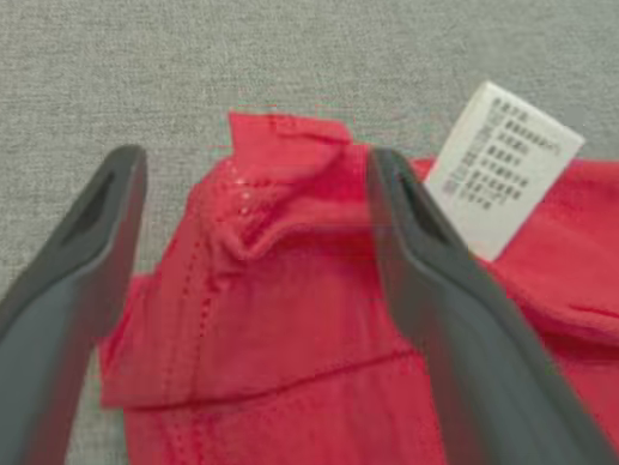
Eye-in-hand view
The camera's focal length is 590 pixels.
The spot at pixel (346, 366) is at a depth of 15 centimetres.
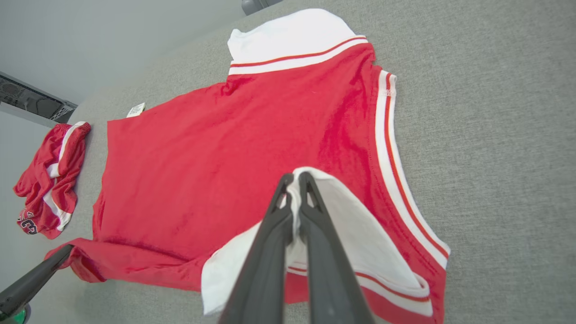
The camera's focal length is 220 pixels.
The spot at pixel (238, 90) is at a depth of 27 centimetres.
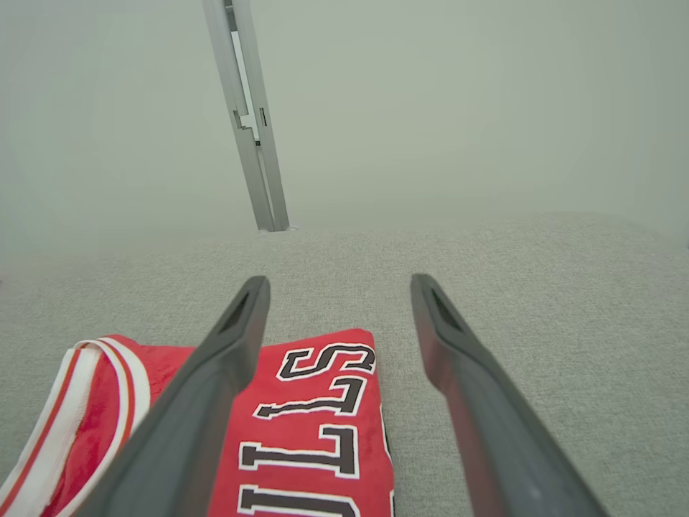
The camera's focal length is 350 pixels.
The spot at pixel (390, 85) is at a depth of 66 centimetres.
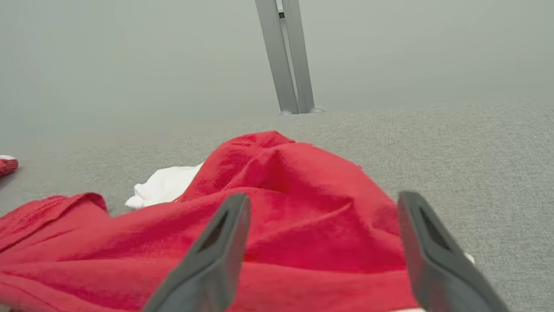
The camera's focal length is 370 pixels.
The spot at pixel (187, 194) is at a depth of 30 centimetres.
